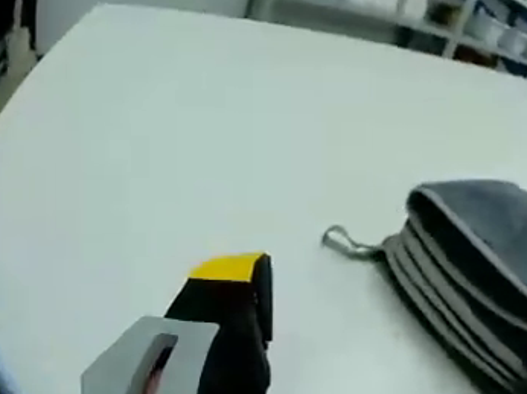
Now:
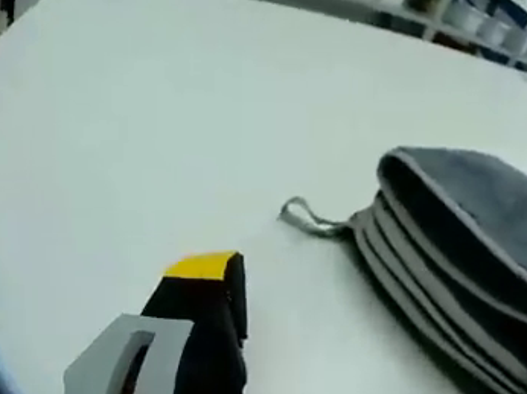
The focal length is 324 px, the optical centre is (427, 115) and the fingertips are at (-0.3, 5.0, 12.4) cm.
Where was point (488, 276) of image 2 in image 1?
[500, 293]
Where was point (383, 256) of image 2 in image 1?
[412, 276]
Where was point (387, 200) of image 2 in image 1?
[415, 228]
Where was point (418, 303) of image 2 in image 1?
[440, 316]
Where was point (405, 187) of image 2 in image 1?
[430, 219]
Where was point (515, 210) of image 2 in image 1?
[523, 234]
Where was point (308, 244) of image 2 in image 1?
[346, 265]
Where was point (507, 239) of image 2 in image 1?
[515, 261]
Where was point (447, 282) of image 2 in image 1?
[467, 299]
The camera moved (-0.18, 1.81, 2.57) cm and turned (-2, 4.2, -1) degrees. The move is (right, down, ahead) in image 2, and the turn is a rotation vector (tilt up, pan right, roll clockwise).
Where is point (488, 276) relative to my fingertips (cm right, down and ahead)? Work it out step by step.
In image 1: (500, 293)
Lens distortion: too large to triangulate
Depth ≈ 12.9 cm
Right of the camera ≈ 2.7 cm
Down from the camera ≈ 7.1 cm
Offset = (right, down, depth) - fingertips = (2.7, 7.1, 12.9) - (-0.3, 5.0, 12.4) = (3.0, 2.1, 0.5) cm
Between the fingers? no
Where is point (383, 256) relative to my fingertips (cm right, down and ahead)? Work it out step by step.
In image 1: (412, 276)
Lens distortion: too large to triangulate
Depth ≈ 16.2 cm
Right of the camera ≈ -2.4 cm
Down from the camera ≈ 7.6 cm
Offset = (right, down, depth) - fingertips = (-2.4, 7.6, 16.2) - (-0.3, 5.0, 12.4) = (-2.1, 2.6, 3.8) cm
Between the fingers? no
